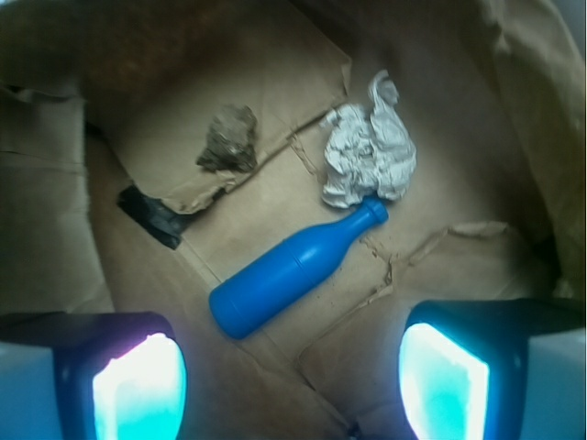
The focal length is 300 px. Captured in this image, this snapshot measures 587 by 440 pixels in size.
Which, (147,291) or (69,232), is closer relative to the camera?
(69,232)

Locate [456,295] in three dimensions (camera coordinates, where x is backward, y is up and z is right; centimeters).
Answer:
(-17.2, -4.2, 10.4)

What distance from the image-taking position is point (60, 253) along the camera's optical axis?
0.119 meters

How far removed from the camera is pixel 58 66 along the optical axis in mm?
123

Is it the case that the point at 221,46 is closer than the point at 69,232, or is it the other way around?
the point at 69,232

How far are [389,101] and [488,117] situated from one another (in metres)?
0.057

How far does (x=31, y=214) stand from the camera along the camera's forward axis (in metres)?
0.111

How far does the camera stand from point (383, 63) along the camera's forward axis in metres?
0.175

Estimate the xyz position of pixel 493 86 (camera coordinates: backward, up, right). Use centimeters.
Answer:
(-13.9, 6.8, 10.6)

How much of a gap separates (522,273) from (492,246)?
0.082 ft

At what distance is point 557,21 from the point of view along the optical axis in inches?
3.56

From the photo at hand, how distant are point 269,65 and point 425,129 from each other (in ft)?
0.339

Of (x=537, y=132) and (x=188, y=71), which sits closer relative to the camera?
(x=537, y=132)

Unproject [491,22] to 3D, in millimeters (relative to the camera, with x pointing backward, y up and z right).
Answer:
(-108, 80, 84)

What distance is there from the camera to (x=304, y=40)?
0.602 ft

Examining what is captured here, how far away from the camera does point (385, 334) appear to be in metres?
0.172

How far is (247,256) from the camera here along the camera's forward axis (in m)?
0.184

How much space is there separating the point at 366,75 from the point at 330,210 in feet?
0.276

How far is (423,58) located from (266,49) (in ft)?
0.305

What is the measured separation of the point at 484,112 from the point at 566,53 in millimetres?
65

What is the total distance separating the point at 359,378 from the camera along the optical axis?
173 mm
